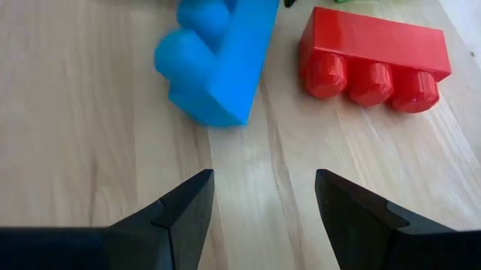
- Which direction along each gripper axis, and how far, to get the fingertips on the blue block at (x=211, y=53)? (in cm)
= left: 2.8, up: 5.1, forward: 4.9
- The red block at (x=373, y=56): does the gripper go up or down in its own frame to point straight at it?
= up
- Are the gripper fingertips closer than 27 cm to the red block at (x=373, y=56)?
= Yes
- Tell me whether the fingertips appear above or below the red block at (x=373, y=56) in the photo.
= Below
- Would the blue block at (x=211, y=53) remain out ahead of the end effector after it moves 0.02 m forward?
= Yes
